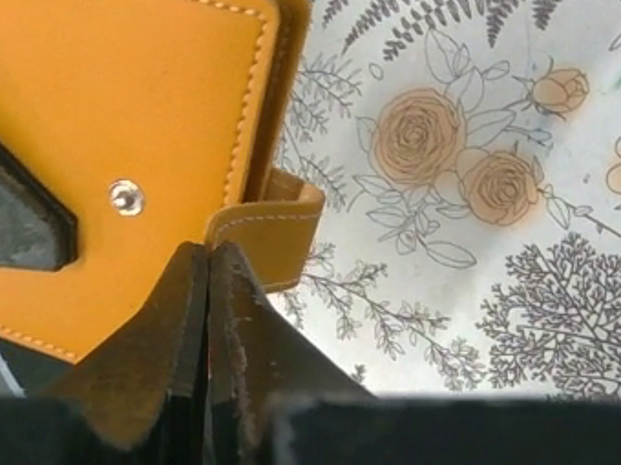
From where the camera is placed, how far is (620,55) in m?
0.275

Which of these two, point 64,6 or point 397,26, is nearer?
point 64,6

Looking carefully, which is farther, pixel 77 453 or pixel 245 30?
pixel 245 30

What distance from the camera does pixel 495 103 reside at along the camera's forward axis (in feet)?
0.979

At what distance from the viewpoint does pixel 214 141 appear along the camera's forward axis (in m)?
0.159

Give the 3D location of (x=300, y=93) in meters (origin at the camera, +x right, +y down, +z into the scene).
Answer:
(-0.005, -0.063, 0.353)

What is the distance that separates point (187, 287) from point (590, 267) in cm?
19.1

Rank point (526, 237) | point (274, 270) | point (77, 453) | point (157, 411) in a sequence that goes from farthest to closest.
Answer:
point (526, 237) > point (274, 270) > point (157, 411) > point (77, 453)

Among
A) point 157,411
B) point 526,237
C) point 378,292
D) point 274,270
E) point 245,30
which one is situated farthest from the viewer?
point 378,292

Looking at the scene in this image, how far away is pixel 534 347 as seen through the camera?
0.918 ft

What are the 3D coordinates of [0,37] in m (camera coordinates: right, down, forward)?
(-0.067, -0.042, 0.161)

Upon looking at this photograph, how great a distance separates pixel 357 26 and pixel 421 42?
0.110ft

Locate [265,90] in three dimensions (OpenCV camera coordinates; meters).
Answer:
(-0.009, -0.028, 0.155)

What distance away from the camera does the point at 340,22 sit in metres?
0.346

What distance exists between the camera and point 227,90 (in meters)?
0.154

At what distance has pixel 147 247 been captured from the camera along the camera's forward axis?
174mm

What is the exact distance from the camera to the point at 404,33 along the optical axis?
12.82 inches

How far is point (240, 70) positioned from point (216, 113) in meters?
0.011

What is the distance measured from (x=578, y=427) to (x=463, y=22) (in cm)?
29.4

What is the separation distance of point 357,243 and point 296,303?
0.038 m

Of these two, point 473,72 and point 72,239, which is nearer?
point 72,239

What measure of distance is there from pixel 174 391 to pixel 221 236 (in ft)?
0.252

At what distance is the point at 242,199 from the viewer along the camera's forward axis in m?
0.164
